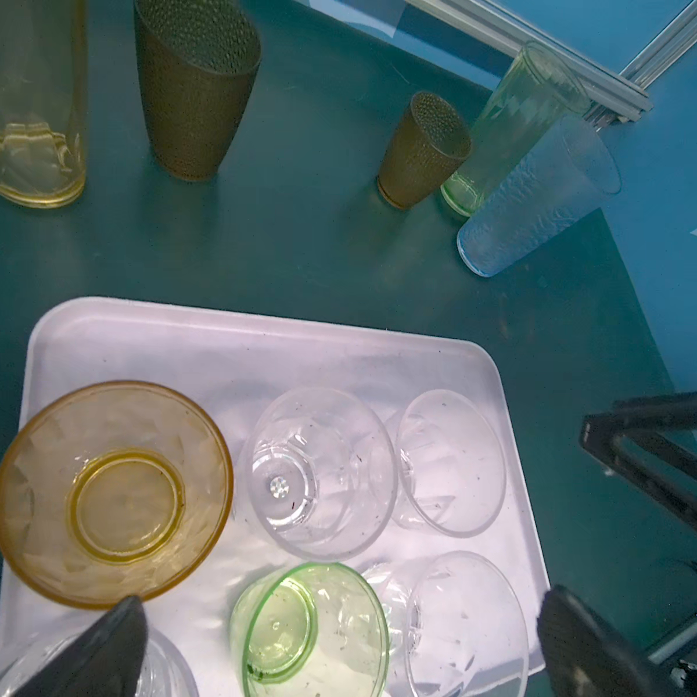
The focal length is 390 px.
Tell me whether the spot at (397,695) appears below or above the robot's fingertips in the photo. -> below
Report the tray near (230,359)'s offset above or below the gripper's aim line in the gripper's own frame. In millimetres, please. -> down 22 mm
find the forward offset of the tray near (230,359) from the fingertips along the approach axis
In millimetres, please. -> 192 mm
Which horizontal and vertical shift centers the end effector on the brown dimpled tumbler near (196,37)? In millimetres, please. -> left 93 mm; up 163 mm
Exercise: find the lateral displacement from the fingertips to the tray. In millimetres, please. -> left 75 mm
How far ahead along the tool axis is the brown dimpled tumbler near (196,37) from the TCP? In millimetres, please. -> 266 mm
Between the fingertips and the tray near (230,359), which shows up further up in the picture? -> the tray near (230,359)
